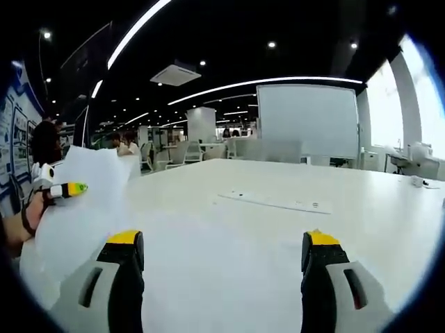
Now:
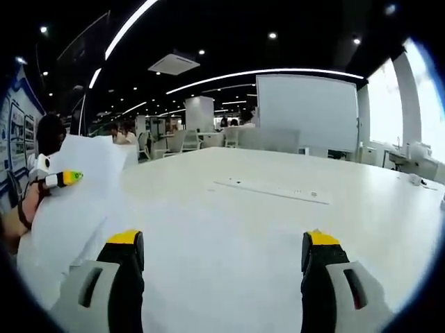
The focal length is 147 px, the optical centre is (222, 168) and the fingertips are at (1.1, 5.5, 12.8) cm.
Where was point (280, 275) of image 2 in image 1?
[281, 281]
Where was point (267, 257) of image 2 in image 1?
[268, 265]
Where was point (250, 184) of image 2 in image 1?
[253, 196]
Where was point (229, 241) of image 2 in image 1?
[232, 252]
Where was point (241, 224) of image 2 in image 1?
[244, 235]
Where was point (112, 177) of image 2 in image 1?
[117, 189]
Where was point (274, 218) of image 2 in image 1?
[276, 229]
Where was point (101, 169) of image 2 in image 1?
[106, 182]
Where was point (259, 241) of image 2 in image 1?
[261, 251]
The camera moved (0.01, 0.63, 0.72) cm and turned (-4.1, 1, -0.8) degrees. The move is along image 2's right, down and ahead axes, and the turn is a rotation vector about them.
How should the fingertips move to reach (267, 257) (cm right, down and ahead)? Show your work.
Match in image 1: (268, 265)
Lens distortion: too large to triangulate
Depth ≈ 15.1 cm
Right of the camera ≈ 5.5 cm
Down from the camera ≈ 10.9 cm
From the fingertips = (right, down, depth) - fingertips = (5.5, 10.9, 15.1) - (1.1, 5.5, 12.8) = (4.4, 5.4, 2.3) cm
Would the fingertips close on that exact spot? no
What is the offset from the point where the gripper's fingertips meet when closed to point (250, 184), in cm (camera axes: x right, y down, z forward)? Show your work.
Match in image 1: (253, 196)
Lens distortion: small
Corrected for the turn = (253, 196) rotated by (4.1, -1, 0.8) degrees = (250, 186)
Parallax in y = 186 - 184 = 2 px, too small to triangulate
Depth ≈ 38.8 cm
Right of the camera = (x - centre x) × depth / focal length = (250 - 222) × 38.8 / 147 = 7.4 cm
Down from the camera = (y - centre y) × depth / focal length = (184 - 168) × 38.8 / 147 = 4.2 cm
From the fingertips = (right, down, depth) - fingertips = (7.4, 4.2, 38.8) - (1.1, 5.5, 12.8) = (6.3, -1.3, 26.0) cm
Would the fingertips close on that exact spot? no
